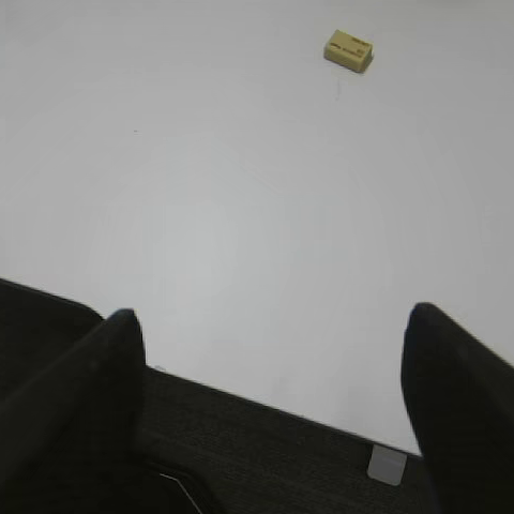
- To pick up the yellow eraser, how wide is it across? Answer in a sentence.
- The real-world width of the yellow eraser is close to 0.9 inches.
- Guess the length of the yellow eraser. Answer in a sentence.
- Lengthwise, the yellow eraser comes in at around 1.4 inches.
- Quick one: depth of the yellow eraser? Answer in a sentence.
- The photo places the yellow eraser at a depth of 15.6 inches.
